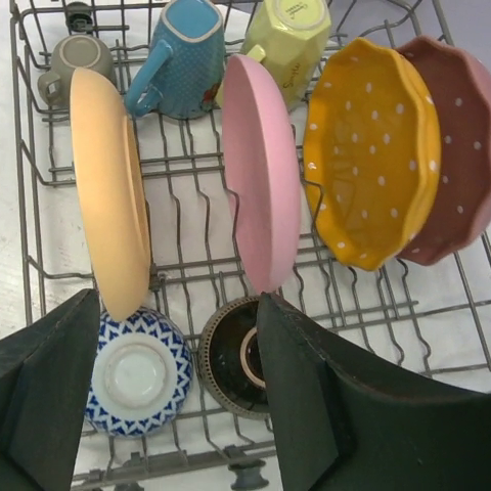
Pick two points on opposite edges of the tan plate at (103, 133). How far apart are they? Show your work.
True size ≈ 17.3 cm
Opposite edges: (92, 70), (128, 314)
Apparent size = sqrt((128 - 92)^2 + (314 - 70)^2) = 247 px
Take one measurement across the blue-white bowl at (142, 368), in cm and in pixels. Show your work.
True size ≈ 10.3 cm
Opposite edges: (131, 435), (152, 310)
Apparent size = sqrt((152 - 131)^2 + (435 - 310)^2) = 127 px
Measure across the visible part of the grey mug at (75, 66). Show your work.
True size ≈ 7.8 cm
Opposite edges: (36, 84), (109, 51)
Apparent size = sqrt((109 - 36)^2 + (84 - 51)^2) = 80 px
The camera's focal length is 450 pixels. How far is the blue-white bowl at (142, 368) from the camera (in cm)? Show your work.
Distance from the camera = focal length * true size / apparent size = 450 * 10.3 / 127 = 36.5 cm
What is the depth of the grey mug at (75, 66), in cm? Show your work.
Distance from the camera = focal length * true size / apparent size = 450 * 7.8 / 80 = 43.9 cm
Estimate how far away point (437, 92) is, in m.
0.352
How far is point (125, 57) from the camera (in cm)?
50.5
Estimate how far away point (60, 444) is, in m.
0.103
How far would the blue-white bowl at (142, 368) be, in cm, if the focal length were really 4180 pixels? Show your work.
Distance from the camera = focal length * true size / apparent size = 4180 * 10.3 / 127 = 339.0 cm
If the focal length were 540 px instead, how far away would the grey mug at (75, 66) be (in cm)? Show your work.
Distance from the camera = focal length * true size / apparent size = 540 * 7.8 / 80 = 52.6 cm
